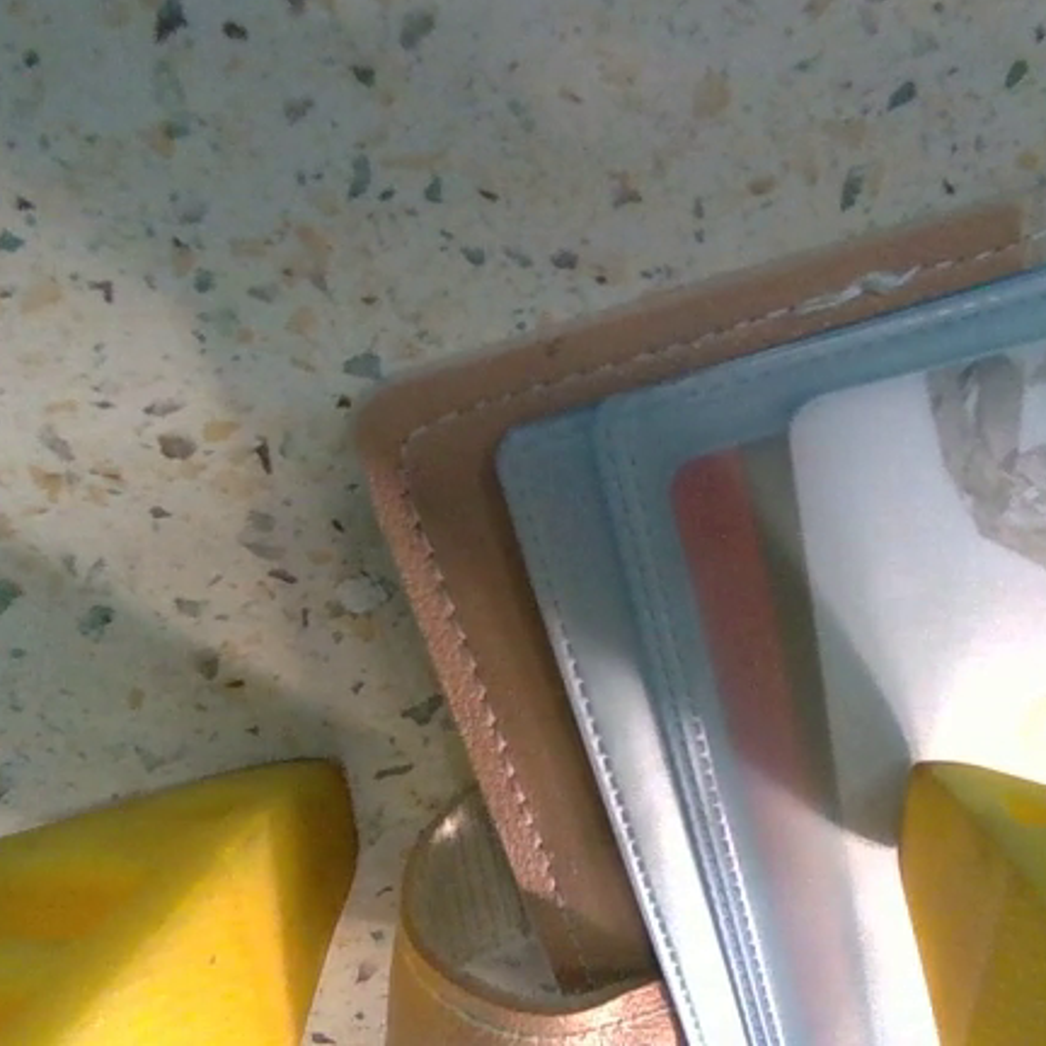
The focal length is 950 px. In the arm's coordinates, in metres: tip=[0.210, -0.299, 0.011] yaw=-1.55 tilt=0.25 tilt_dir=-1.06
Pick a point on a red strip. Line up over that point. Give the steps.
Red strip: pixel (717, 587)
Where the gripper would land: (615, 810)
Offset right in the image ≈ 0.009 m
Offset up in the image ≈ 0.026 m
Image right, in the arm's axes = (cos(yaw), sin(yaw)) = (cos(-1.55), sin(-1.55)) = (0.021, -1.000)
Image up, in the arm's axes = (-sin(yaw), cos(yaw)) = (1.000, 0.021)
Move = offset right × image right + offset up × image up = 0.009 × (0.021, -1.000) + 0.026 × (1.000, 0.021) = (0.026, -0.008) m
Target = tip + move = (0.210, -0.299) + (0.026, -0.008) = (0.236, -0.307) m
Distance to move = √(0.026² + (-0.008)²) = 0.027 m
Lined up before moving (within 0.02 m)? 0.027 ≥ 0.02, so no
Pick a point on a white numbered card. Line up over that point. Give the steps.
White numbered card: pixel (1013, 587)
Where the gripper would land: (615, 810)
Offset right in the image ≈ 0.036 m
Offset up in the image ≈ 0.024 m
Image right, in the arm's axes = (cos(yaw), sin(yaw)) = (cos(-1.55), sin(-1.55)) = (0.021, -1.000)
Image up, in the arm's axes = (-sin(yaw), cos(yaw)) = (1.000, 0.021)
Move = offset right × image right + offset up × image up = 0.036 × (0.021, -1.000) + 0.024 × (1.000, 0.021) = (0.025, -0.035) m
Target = tip + move = (0.210, -0.299) + (0.025, -0.035) = (0.235, -0.334) m
Distance to move = √(0.025² + (-0.035)²) = 0.043 m
Lined up before moving (within 0.02 m)? 0.043 ≥ 0.02, so no
